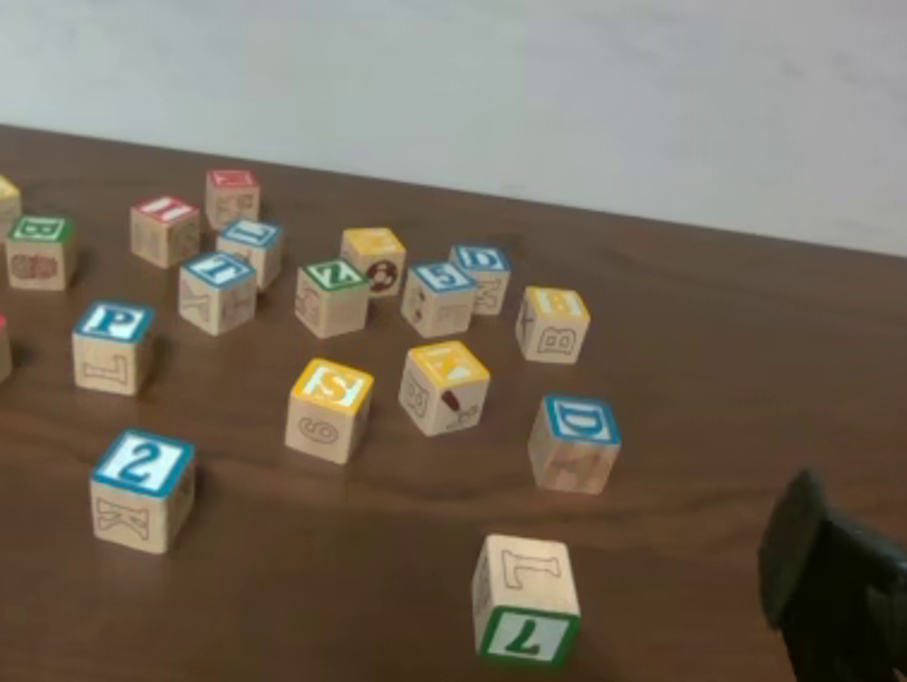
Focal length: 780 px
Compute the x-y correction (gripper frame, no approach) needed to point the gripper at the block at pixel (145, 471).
Aligning the claw with the block at pixel (145, 471) in the tool frame takes 8.1cm to the left and 10.4cm down.
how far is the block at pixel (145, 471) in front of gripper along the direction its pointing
Roughly 15.9cm.
